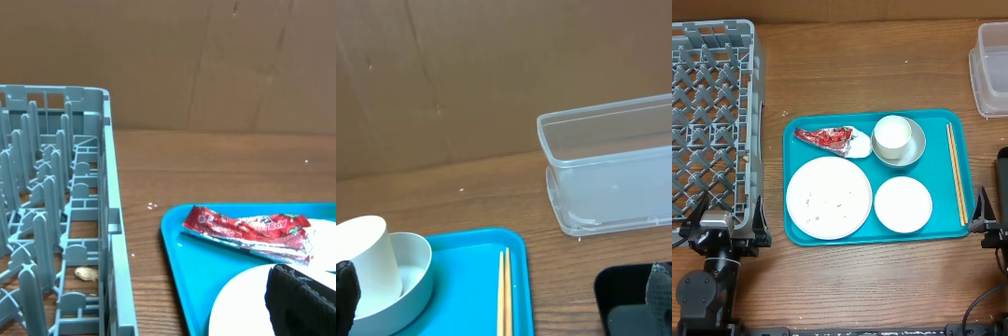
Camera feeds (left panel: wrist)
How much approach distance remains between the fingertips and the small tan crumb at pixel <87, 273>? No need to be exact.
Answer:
Approximately 6 inches.
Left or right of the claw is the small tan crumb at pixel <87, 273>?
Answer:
Left for the small tan crumb at pixel <87, 273>.
